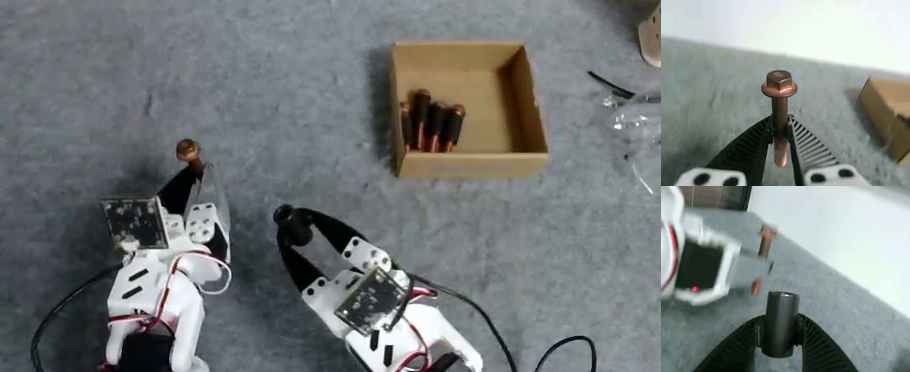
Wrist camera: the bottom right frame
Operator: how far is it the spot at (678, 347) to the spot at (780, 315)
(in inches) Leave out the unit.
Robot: 6.4
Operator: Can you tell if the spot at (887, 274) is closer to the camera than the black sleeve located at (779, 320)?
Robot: no
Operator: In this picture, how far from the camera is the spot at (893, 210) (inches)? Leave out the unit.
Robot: 16.2
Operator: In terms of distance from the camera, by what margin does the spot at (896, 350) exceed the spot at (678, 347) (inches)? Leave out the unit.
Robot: 4.1
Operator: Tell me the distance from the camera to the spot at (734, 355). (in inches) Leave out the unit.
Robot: 3.5
